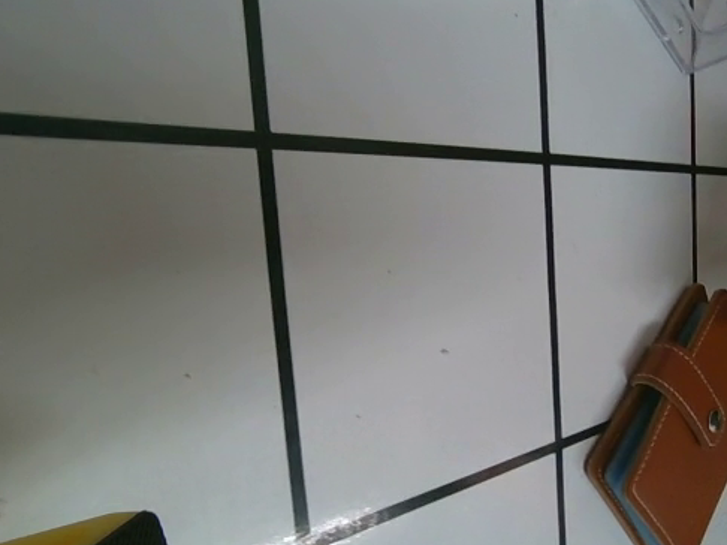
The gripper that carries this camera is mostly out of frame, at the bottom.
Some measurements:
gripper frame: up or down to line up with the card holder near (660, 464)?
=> down
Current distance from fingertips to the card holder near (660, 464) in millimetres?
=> 156 mm
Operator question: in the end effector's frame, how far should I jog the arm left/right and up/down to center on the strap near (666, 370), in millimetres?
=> right: 85 mm; down: 46 mm
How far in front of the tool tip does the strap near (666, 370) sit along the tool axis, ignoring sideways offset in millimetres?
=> 130 mm
